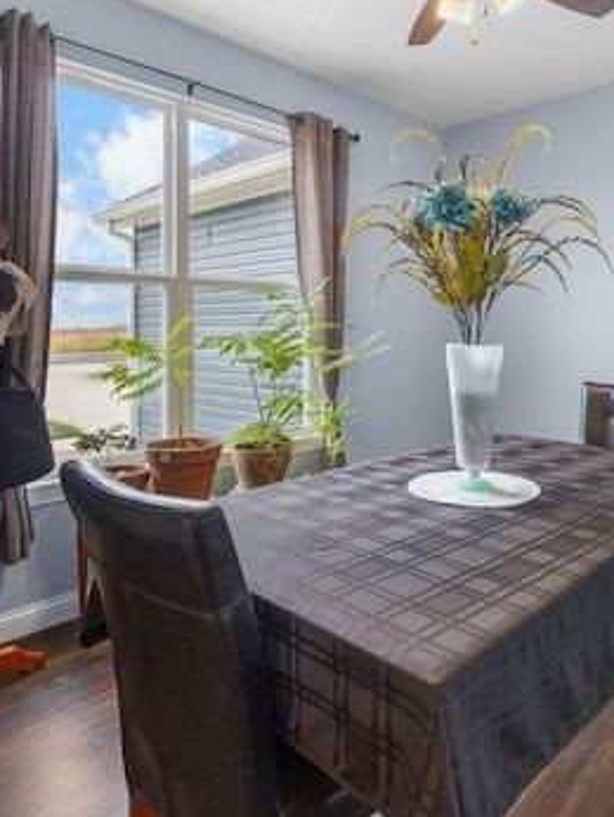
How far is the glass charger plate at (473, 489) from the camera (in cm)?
162.0
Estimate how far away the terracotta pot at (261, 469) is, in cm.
281.6
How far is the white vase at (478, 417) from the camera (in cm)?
152.9
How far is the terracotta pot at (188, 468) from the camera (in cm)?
246.7
